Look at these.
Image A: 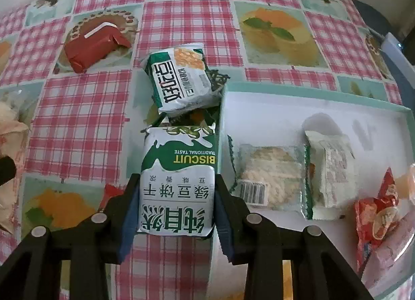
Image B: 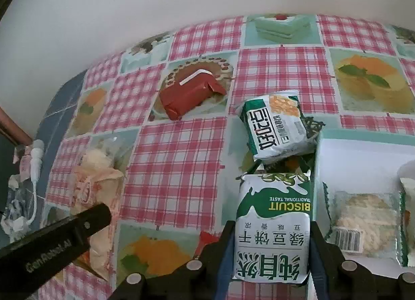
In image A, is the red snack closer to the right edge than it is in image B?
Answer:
No
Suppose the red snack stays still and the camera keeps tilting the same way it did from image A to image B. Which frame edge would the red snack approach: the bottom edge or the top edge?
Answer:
The bottom edge
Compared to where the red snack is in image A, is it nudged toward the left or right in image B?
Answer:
Right
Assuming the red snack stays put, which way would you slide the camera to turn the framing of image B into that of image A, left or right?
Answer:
Right
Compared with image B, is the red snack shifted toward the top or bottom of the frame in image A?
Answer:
Top
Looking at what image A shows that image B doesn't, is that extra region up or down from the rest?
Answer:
Down
